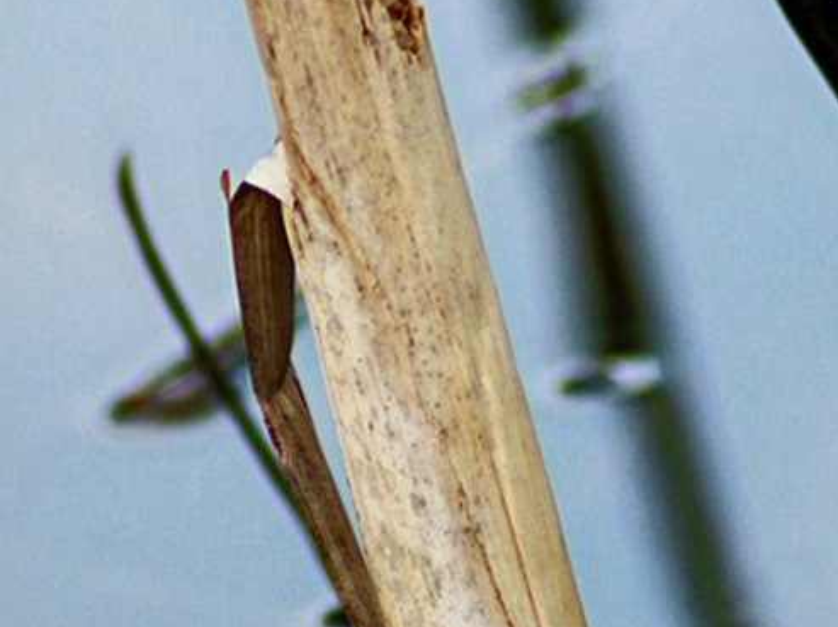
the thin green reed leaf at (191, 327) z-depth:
0.455 m
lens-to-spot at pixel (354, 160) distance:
0.322 m
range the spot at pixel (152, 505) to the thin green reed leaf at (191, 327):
0.034 m
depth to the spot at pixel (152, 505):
0.478 m
